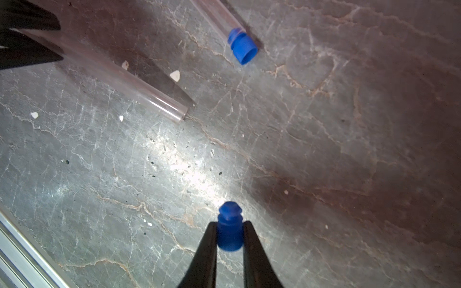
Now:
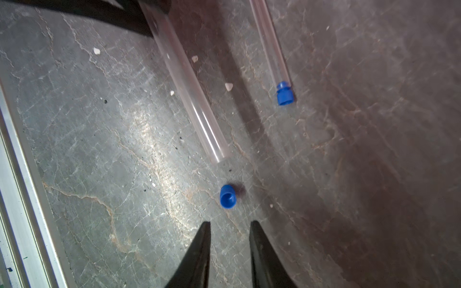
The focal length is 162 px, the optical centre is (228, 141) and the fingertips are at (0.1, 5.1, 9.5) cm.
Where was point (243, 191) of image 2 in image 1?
[246, 189]
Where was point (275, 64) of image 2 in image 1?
[215, 13]
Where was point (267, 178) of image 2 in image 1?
[266, 161]
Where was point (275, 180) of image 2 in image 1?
[278, 159]
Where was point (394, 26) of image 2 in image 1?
out of view
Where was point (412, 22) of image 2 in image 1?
out of view
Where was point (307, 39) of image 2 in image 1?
out of view
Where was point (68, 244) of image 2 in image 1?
out of view
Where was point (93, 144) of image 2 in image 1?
[79, 209]
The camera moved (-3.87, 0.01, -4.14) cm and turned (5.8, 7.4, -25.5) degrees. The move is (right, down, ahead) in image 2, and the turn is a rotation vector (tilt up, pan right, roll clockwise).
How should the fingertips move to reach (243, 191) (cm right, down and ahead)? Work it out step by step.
Same point in image 1: (246, 189)
Lens distortion: small
Corrected for the turn = (246, 189) rotated by (-5.8, -7.4, 25.5) degrees = (199, 206)
Shift in x = 199 - 243 = -44 px
Pixels from centre = 199 - 228 = -29 px
Depth = (focal length * move right - pixels from centre * move ahead) / shift = (162 * (-3.87) - (-29) * (-4.14)) / (-44) = (-626.94 - 120.06) / (-44) = -747 / (-44) = 17.0 cm
Right of the camera ≈ 1.7 cm
Down from the camera ≈ 4.9 cm
Offset = (right, down, depth) - fingertips = (1.7, 4.9, 17.0) - (0.1, 5.1, 9.5) = (1.6, -0.2, 7.5) cm
Would the fingertips close on that exact spot? no
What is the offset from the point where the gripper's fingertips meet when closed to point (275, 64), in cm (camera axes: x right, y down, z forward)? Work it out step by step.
Same point in image 1: (215, 13)
Lens distortion: small, but non-square pixels can throw off triangulation
Estimated depth ≈ 16.7 cm
Right of the camera ≈ 4.9 cm
Down from the camera ≈ -7.4 cm
Offset = (right, down, depth) - fingertips = (4.9, -7.4, 16.7) - (0.1, 5.1, 9.5) = (4.8, -12.5, 7.2) cm
Would the fingertips close on that exact spot? no
